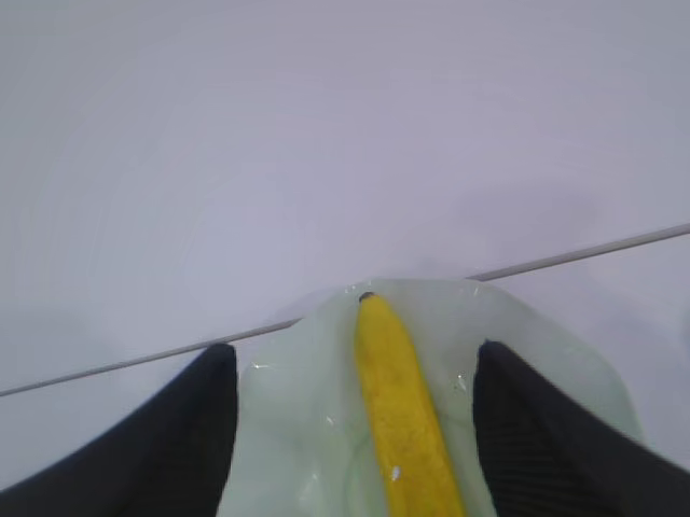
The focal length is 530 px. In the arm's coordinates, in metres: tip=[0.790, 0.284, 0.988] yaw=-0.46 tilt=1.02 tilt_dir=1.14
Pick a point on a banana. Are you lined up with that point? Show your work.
Banana: at (415, 467)
Going straight down, the gripper lands: below the image
Error right in the image ≈ 0.024 m
Error up in the image ≈ 0.026 m
Image right, in the arm's axes = (cos(yaw), sin(yaw)) = (cos(-0.46), sin(-0.46)) = (0.896, -0.444)
Image up, in the arm's axes = (-sin(yaw), cos(yaw)) = (0.444, 0.896)
Move = error right × image right + error up × image up = 0.024 × (0.896, -0.444) + 0.026 × (0.444, 0.896) = (0.033, 0.013) m
Goal = tip + move = (0.790, 0.284) + (0.033, 0.013) = (0.823, 0.297) m
Distance to move = √(0.033² + 0.013²) = 0.035 m
Lined up (within 0.02 m)? 0.035 ≥ 0.02, so no
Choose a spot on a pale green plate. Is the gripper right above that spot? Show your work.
Pale green plate: at (305, 463)
Going straight down, the gripper lands: below the image
Error right in the image ≈ -0.037 m
Error up in the image ≈ 0.038 m
Image right, in the arm's axes = (cos(yaw), sin(yaw)) = (cos(-0.46), sin(-0.46)) = (0.896, -0.444)
Image up, in the arm's axes = (-sin(yaw), cos(yaw)) = (0.444, 0.896)
Move = error right × image right + error up × image up = -0.037 × (0.896, -0.444) + 0.038 × (0.444, 0.896) = (-0.016, 0.050) m
Goal = tip + move = (0.790, 0.284) + (-0.016, 0.050) = (0.774, 0.334) m
Distance to move = √((-0.016)² + 0.050²) = 0.052 m
Lined up (within 0.02 m)? 0.052 ≥ 0.02, so no
